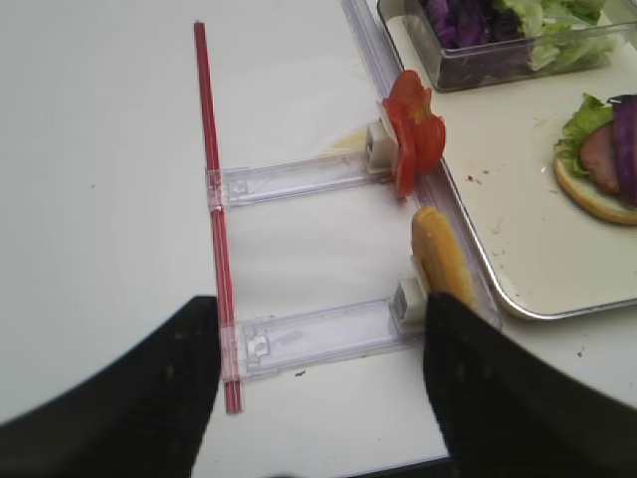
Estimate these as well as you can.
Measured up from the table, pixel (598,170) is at 2.7 centimeters.
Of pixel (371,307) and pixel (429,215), pixel (371,307) is lower.
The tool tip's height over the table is 21.0 centimeters.
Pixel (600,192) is 1.8 centimeters above the table.
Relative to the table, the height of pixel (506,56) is 3.3 centimeters.
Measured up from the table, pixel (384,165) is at 1.6 centimeters.
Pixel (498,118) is 0.0 centimeters above the table.
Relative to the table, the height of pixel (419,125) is 4.8 centimeters.
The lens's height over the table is 32.7 centimeters.
